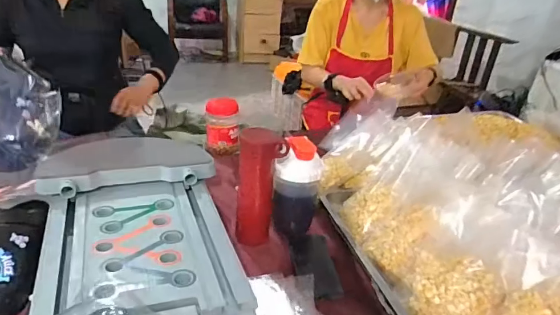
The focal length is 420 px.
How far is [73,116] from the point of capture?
1413mm

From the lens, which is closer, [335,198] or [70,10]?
[335,198]

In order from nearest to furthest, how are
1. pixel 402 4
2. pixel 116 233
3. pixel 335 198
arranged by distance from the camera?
pixel 116 233 < pixel 335 198 < pixel 402 4

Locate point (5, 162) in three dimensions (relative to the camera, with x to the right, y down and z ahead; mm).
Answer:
(-619, 13, 921)

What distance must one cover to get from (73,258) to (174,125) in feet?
3.048

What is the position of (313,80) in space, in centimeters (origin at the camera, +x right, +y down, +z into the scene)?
(12.5, -29.1, 165.0)

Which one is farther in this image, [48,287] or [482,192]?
[482,192]

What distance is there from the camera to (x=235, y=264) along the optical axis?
657mm

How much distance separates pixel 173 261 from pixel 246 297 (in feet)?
0.458

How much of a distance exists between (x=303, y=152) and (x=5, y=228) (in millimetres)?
520

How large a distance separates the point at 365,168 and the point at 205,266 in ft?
1.647

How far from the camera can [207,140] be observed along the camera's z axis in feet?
3.921

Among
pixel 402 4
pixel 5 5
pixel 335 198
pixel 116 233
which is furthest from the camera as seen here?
pixel 402 4

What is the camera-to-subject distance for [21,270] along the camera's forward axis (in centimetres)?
62.4

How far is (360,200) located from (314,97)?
93.6 centimetres

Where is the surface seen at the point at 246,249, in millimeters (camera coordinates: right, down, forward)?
(-65, 177, 797)

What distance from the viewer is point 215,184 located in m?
1.073

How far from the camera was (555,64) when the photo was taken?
8.222 ft

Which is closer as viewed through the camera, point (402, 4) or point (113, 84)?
point (113, 84)

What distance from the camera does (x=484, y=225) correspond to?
0.769m

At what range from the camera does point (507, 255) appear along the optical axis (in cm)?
64.2

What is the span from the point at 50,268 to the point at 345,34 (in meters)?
1.274

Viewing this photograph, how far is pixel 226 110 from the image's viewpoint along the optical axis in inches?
46.84
